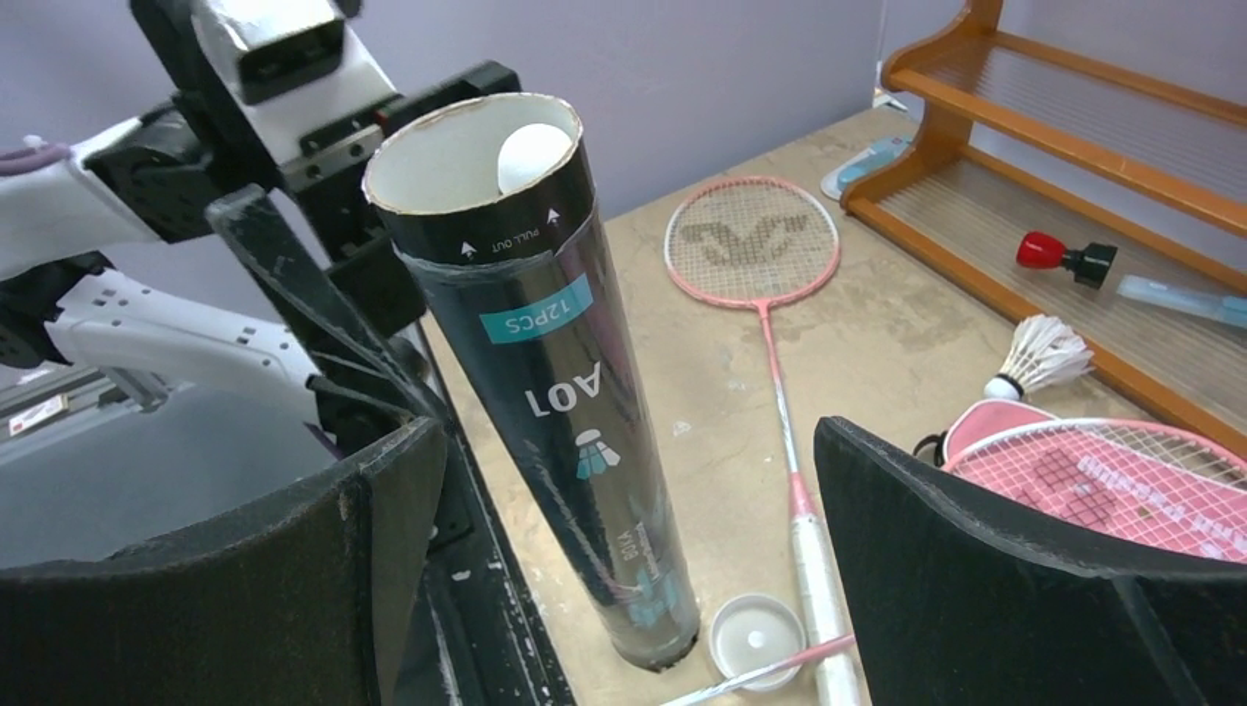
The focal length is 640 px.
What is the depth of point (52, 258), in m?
0.403
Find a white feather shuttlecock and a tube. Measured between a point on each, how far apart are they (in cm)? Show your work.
White feather shuttlecock: at (1050, 353), depth ≈ 52.1 cm
Tube: at (505, 256), depth ≈ 18.2 cm
Offset across the image ≈ 37.9 cm
Depth offset = 52.1 - 18.2 = 33.9 cm
Distance = √(offset across the image² + depth offset²) = √(37.9² + 33.9²) = 50.8 cm
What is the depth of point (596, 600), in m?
0.369
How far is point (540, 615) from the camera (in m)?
0.491
